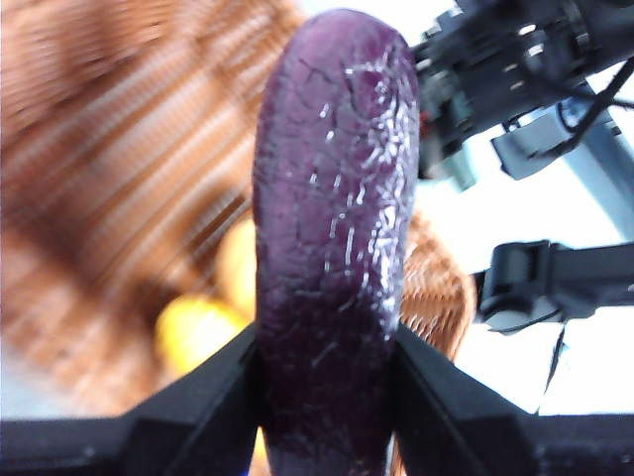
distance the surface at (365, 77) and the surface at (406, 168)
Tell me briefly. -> About 1.9 centimeters, straight-line.
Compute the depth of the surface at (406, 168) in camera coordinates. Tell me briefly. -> Estimated at 9.0 centimeters.
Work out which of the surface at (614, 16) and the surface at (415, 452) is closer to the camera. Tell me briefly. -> The surface at (415, 452) sits closer.
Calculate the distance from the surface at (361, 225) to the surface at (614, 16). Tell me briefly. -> Around 24.8 centimeters, point to point.
